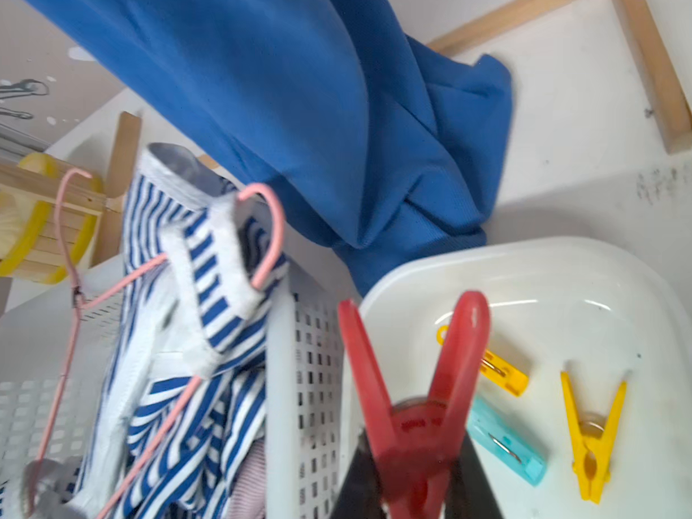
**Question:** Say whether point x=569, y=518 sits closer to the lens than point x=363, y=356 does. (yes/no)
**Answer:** No

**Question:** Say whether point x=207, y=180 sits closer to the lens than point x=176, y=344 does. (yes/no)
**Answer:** No

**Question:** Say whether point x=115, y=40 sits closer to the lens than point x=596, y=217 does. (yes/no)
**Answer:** Yes

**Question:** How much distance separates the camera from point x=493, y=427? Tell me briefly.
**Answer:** Depth: 206 millimetres.

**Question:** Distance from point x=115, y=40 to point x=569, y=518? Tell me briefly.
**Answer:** Straight line: 271 millimetres.

